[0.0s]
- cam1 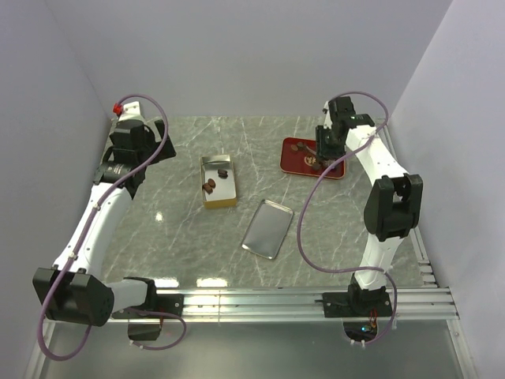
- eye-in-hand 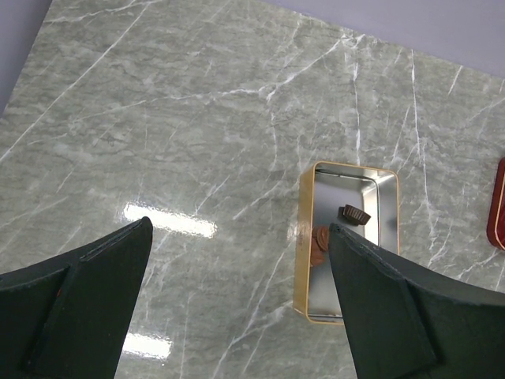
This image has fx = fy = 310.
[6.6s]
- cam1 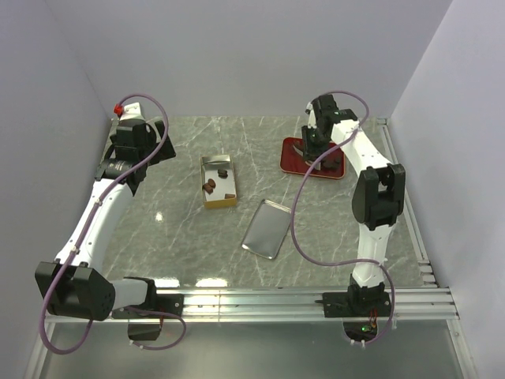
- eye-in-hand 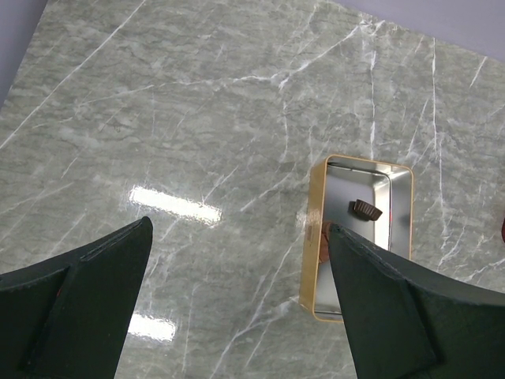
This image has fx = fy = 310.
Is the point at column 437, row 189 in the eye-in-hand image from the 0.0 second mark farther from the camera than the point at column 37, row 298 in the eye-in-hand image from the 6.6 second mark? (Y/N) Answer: Y
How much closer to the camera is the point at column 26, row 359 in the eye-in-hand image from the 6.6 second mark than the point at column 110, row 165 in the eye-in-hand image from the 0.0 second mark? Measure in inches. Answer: 12.5 inches
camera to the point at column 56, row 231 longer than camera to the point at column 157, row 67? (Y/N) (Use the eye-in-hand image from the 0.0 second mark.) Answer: N
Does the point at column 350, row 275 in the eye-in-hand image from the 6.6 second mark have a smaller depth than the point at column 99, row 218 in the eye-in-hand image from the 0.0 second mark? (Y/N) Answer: Y
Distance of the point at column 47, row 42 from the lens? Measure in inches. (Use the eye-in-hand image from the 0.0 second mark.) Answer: 16.0 inches
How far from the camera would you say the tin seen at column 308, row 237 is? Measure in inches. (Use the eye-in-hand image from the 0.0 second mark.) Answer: 14.8 inches
